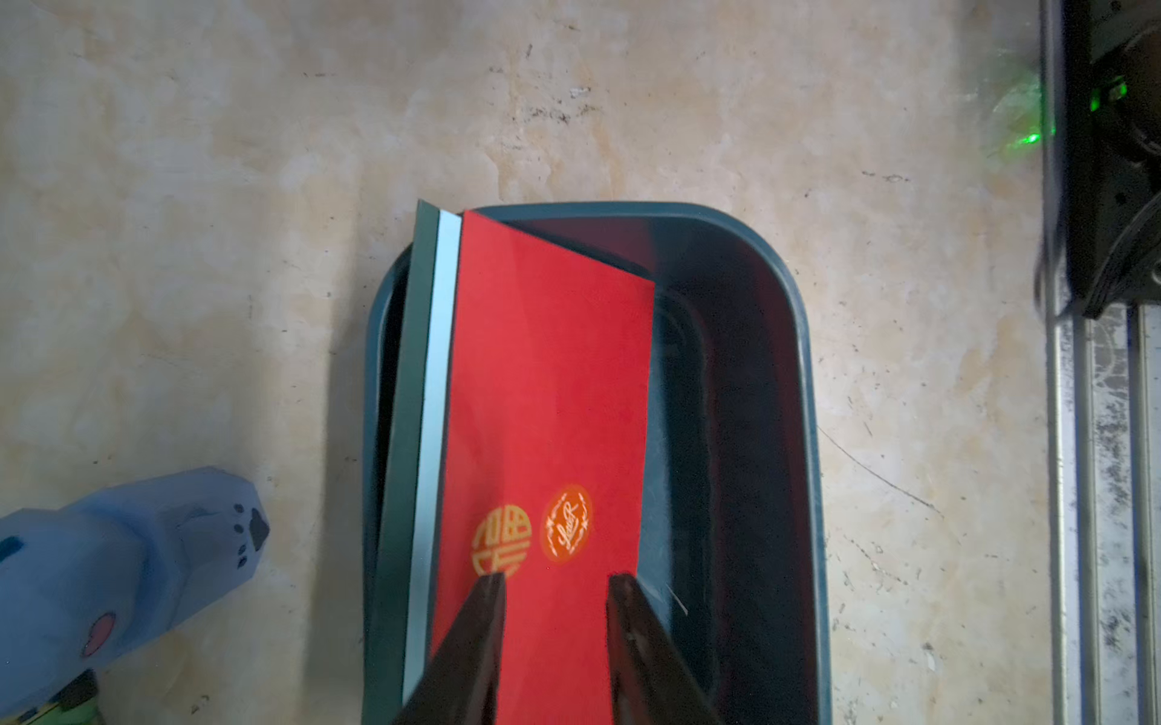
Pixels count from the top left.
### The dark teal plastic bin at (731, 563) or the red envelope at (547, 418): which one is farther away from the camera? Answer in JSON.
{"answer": "dark teal plastic bin"}

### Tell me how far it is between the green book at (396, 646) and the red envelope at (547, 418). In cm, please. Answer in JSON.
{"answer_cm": 8.1}

